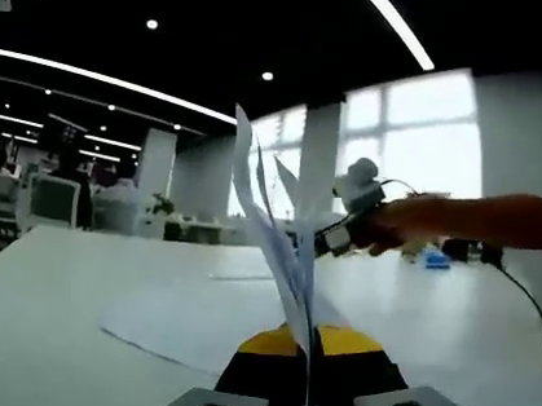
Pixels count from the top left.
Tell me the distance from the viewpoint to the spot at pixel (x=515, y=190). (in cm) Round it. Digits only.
166
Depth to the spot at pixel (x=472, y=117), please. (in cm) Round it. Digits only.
204
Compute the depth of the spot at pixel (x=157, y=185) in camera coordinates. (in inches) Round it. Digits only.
222
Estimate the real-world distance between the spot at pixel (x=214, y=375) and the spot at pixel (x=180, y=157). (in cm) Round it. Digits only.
684
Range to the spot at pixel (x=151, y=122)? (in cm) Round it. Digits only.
552
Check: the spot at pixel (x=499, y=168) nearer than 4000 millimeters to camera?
yes
